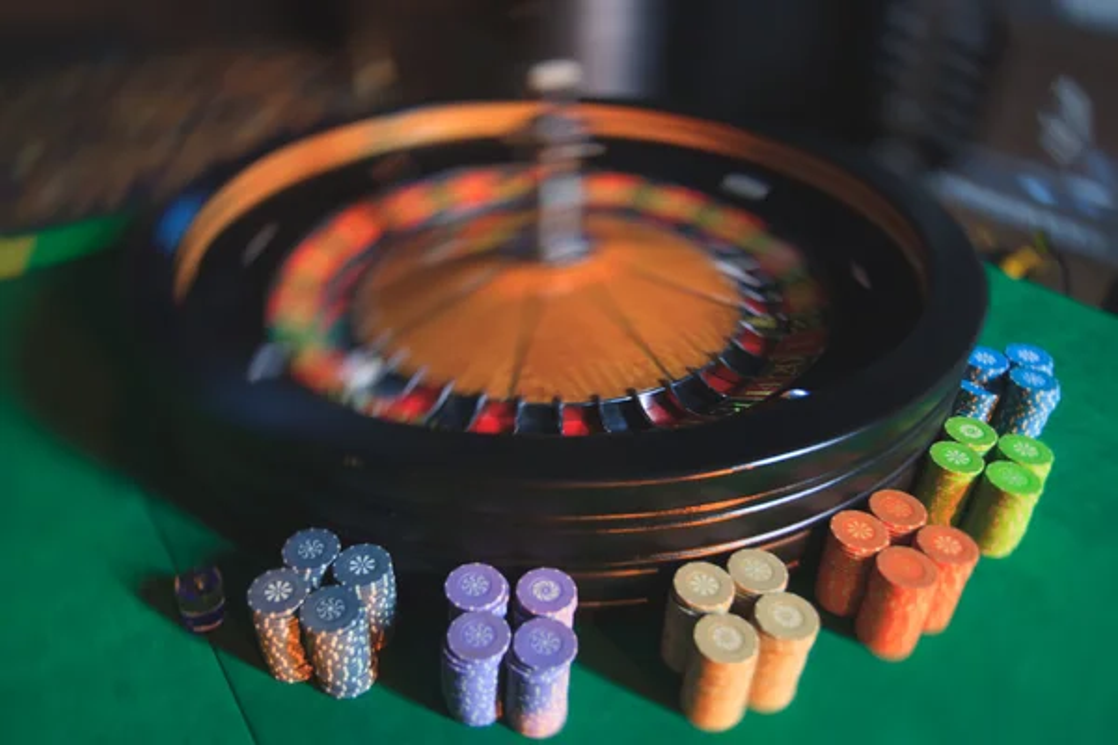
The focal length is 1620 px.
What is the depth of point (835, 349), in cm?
131.8
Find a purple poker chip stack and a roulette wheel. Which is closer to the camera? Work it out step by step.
Purple poker chip stack: at (539, 677), depth ≈ 102.4 cm
Roulette wheel: at (552, 332), depth ≈ 133.0 cm
Compare the depths: 102.4 < 133.0
Answer: purple poker chip stack
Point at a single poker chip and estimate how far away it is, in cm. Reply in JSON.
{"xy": [703, 587], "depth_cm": 107.5}
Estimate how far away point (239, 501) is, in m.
1.18
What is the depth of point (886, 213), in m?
1.42
